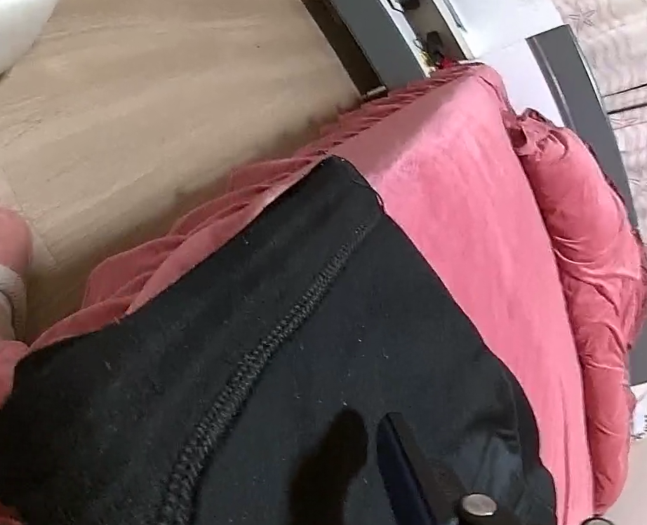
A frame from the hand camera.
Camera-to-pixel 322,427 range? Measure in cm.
11.6

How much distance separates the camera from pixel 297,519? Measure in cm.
9.4

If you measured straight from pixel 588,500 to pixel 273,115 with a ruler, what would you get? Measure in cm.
150.1

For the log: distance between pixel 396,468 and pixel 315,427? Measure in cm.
3.0

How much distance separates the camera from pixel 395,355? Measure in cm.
15.7

